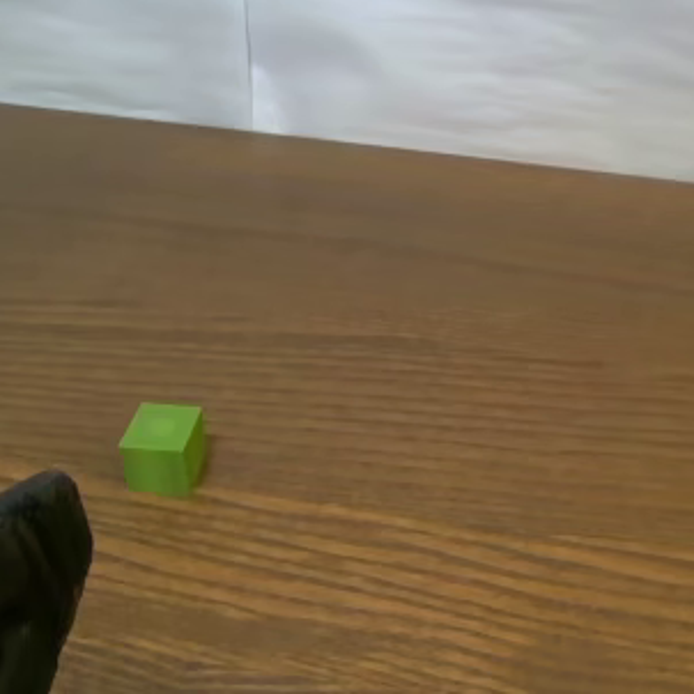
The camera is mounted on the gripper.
How wide should I open the fingers to get around the green cube located at (162, 444)? Report lengths in mm. Format: JSON

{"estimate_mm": 34}

Estimate depth: the green cube located at (162, 444). Report lengths in mm. Format: JSON

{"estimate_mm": 306}

